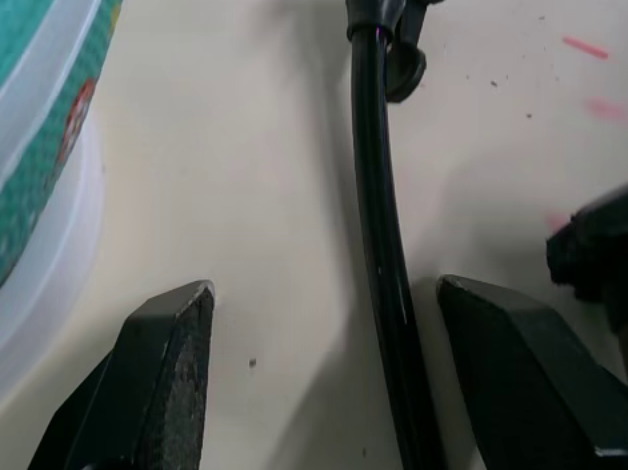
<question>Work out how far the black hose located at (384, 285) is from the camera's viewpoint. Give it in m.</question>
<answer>0.096 m</answer>
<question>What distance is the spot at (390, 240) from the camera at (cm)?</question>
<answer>9.9 cm</answer>
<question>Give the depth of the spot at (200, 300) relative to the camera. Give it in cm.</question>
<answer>8.2 cm</answer>
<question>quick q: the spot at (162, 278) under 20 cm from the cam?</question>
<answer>Yes</answer>
